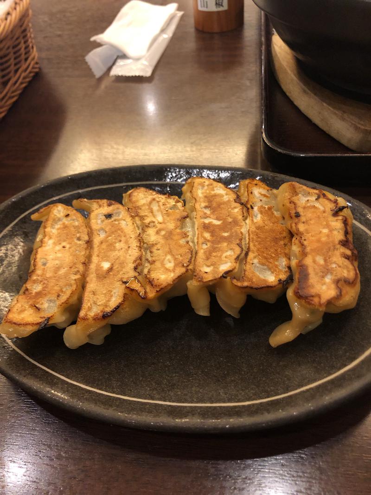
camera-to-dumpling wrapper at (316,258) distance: 0.33 metres
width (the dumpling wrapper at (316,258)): 0.03 metres
